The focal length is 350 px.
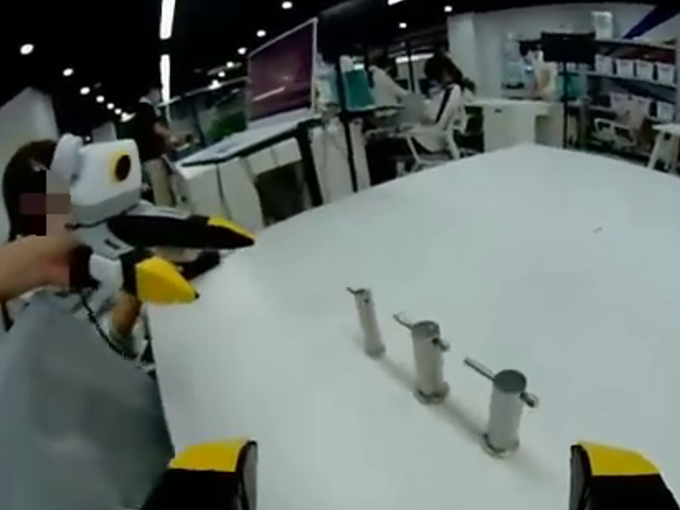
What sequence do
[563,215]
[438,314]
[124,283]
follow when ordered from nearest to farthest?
1. [124,283]
2. [438,314]
3. [563,215]

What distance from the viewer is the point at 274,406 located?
0.267m

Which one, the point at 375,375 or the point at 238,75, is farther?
the point at 238,75

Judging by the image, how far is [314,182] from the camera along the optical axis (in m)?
1.024

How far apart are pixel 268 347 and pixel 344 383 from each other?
0.333ft

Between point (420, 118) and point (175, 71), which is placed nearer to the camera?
point (420, 118)

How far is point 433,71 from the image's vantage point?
217.6cm

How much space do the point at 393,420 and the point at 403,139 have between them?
2.422 meters

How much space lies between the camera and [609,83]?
3.424 m

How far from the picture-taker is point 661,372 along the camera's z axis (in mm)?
184

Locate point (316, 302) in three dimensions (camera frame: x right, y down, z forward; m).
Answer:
(-0.028, 0.054, 0.398)

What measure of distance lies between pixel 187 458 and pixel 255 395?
0.670ft

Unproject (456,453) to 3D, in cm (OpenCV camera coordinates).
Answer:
(7.2, 12.9, 19.2)

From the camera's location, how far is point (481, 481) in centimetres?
16.9

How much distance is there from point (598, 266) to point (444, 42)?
6.585 m

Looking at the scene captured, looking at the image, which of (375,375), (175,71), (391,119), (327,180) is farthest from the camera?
(175,71)

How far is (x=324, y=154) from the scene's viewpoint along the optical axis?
85.73 inches

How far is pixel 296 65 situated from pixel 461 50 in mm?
5900

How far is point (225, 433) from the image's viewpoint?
24.9 cm

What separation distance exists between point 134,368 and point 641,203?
85.0cm

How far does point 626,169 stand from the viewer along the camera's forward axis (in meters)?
0.702

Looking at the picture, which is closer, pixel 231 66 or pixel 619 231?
pixel 619 231

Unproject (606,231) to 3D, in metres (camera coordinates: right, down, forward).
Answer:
(0.391, -0.046, 0.411)
